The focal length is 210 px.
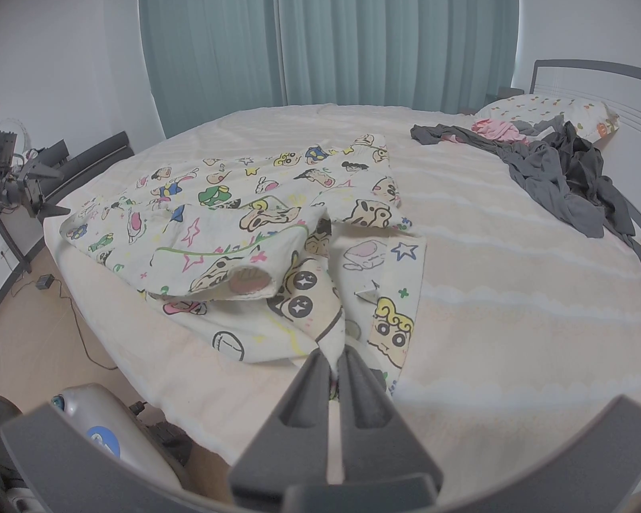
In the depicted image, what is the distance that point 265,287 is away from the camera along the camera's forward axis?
10.4cm

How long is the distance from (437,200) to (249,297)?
0.809 feet

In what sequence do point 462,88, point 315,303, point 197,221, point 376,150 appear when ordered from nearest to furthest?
point 315,303 → point 197,221 → point 376,150 → point 462,88

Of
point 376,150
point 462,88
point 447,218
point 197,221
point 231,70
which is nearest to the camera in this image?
point 197,221

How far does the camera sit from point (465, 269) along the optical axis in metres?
0.158

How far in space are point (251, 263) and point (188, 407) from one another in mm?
109

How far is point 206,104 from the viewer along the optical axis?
4.934ft

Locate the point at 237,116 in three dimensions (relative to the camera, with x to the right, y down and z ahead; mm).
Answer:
(-504, -818, 1024)

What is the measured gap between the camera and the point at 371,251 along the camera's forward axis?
0.176 metres

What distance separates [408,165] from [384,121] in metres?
0.379

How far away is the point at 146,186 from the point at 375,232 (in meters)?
0.466

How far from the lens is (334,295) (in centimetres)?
10.9

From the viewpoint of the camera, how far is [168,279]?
0.407 feet

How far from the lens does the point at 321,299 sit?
0.106m

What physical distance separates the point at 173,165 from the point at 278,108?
104.7 centimetres

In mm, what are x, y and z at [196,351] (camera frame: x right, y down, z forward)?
(-86, 67, 125)

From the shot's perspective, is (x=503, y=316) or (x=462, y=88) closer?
(x=503, y=316)

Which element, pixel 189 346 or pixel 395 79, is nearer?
pixel 189 346

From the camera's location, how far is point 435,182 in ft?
0.888

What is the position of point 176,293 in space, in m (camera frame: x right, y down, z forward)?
(-0.091, 0.024, 0.115)

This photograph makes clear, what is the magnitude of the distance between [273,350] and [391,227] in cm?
14.7

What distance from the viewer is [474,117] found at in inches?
30.99

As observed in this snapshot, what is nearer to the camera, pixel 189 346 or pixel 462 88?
pixel 189 346
